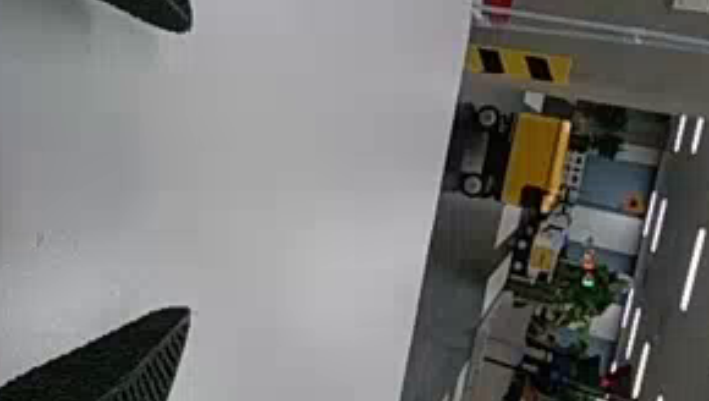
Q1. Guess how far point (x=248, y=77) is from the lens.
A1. 25.2 centimeters.

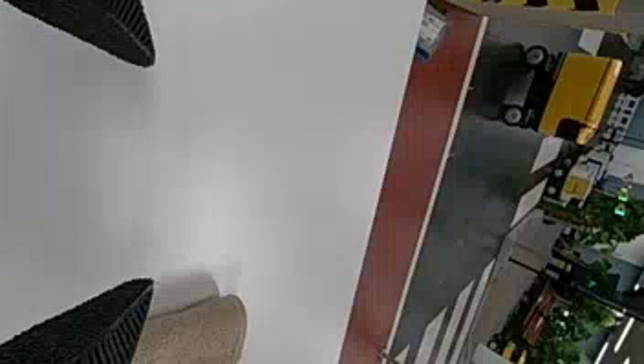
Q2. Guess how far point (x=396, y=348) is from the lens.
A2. 383.0 centimeters.

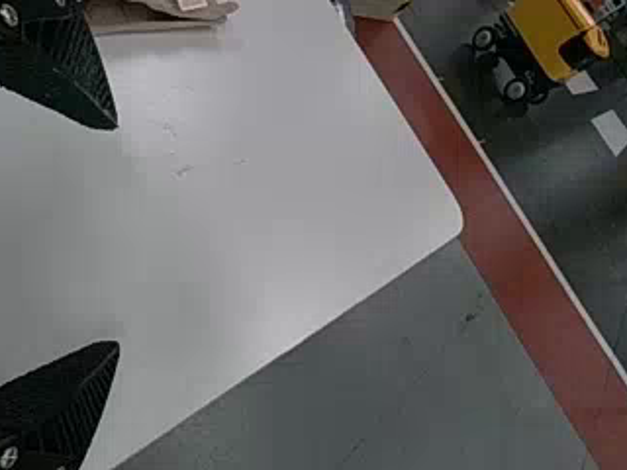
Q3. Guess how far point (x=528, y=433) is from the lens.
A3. 186.9 centimeters.

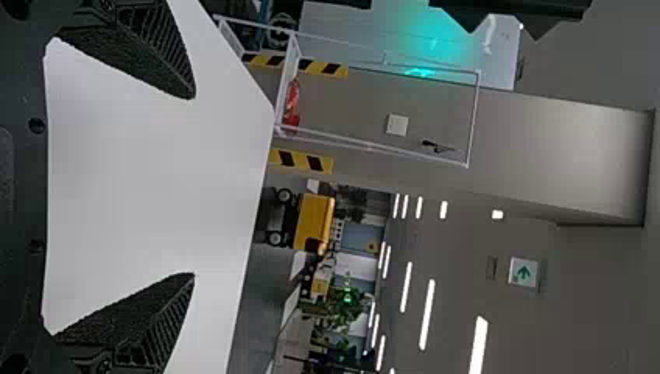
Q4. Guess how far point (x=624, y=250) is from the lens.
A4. 210.1 centimeters.

